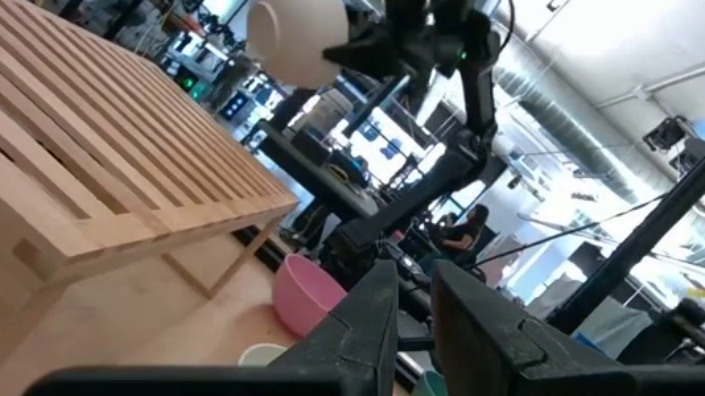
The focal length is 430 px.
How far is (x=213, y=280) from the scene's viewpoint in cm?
58.1

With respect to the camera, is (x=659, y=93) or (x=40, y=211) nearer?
(x=40, y=211)

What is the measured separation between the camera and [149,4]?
3.408m

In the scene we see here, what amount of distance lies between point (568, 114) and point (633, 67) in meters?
0.858

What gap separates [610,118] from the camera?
3956 mm

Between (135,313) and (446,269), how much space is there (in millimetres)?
405

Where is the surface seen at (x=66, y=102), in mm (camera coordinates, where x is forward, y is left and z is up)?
(260, 168, 56)

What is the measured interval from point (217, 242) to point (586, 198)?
491.5cm

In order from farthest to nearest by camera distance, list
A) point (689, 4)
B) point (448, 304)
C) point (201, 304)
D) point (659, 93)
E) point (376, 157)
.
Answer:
point (376, 157) → point (659, 93) → point (689, 4) → point (201, 304) → point (448, 304)

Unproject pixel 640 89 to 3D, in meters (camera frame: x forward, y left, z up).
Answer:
(3.301, -2.309, 0.873)

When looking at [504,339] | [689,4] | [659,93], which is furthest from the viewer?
[659,93]

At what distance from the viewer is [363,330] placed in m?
0.069

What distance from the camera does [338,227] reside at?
2.578 feet

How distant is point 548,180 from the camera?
4.837m

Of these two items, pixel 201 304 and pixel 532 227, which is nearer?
pixel 201 304

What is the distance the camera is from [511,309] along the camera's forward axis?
2.99 inches

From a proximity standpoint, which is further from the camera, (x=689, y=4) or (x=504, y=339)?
(x=689, y=4)

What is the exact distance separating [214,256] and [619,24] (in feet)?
11.171

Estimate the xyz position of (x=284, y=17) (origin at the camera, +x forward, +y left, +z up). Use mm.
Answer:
(502, 78, 208)

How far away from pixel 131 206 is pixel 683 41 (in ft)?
11.406

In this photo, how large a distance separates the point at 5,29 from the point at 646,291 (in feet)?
17.784

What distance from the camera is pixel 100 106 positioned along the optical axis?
28.9 centimetres

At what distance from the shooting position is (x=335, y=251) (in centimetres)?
77.8
